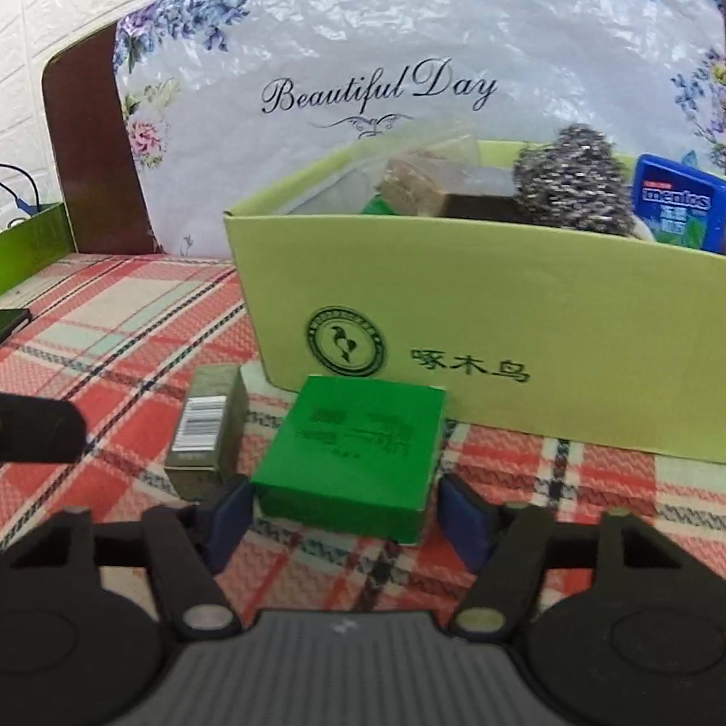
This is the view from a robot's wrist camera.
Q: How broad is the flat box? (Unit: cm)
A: ~5.5 centimetres
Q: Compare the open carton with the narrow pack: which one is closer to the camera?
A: The open carton
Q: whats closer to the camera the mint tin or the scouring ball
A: The scouring ball
